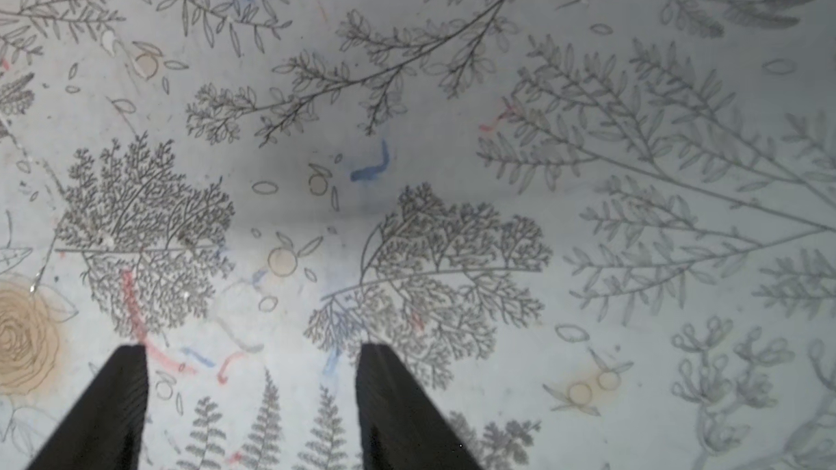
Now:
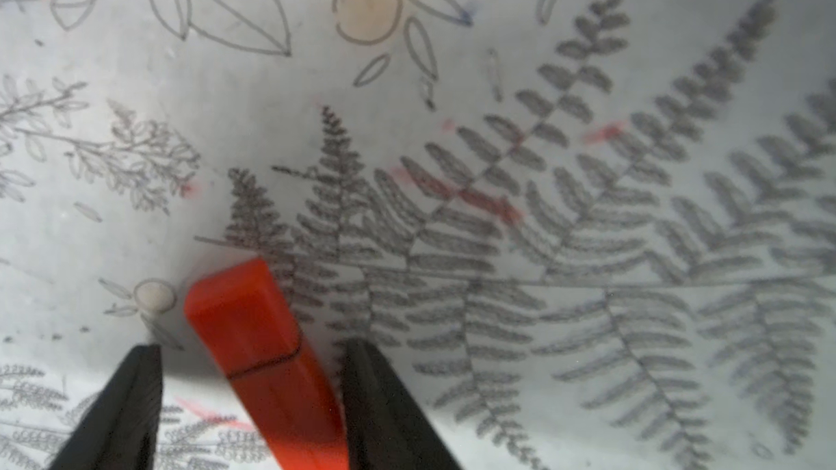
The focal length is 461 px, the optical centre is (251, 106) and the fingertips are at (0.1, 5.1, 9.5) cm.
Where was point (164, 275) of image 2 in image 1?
out of view
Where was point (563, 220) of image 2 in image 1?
out of view
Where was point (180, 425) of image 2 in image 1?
out of view
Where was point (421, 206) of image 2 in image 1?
out of view
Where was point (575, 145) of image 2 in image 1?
[224, 466]
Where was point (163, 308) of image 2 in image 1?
out of view
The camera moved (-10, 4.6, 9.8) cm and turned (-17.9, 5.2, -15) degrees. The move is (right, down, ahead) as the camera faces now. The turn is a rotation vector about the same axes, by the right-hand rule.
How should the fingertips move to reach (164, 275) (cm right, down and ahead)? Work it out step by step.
In image 1: out of view, so can't triangulate
Depth by eye ≈ 9.3 cm
Right of the camera ≈ -1.7 cm
Down from the camera ≈ 3.2 cm
From the fingertips = (right, down, depth) − fingertips = (-1.7, 3.2, 9.3) − (0.1, 5.1, 9.5) = (-1.8, -1.9, -0.2) cm
Between the fingers? maybe
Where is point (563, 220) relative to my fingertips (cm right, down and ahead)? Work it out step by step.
In image 1: out of view, so can't triangulate
Depth by eye ≈ 8.2 cm
Right of the camera = (x − centre x) × depth / focal length = (563 − 251) × 8.2 / 461 = 5.5 cm
Down from the camera = (y − centre y) × depth / focal length = (220 − 106) × 8.2 / 461 = 2.0 cm
From the fingertips = (right, down, depth) − fingertips = (5.5, 2.0, 8.2) − (0.1, 5.1, 9.5) = (5.4, -3.1, -1.3) cm
Between the fingers? no
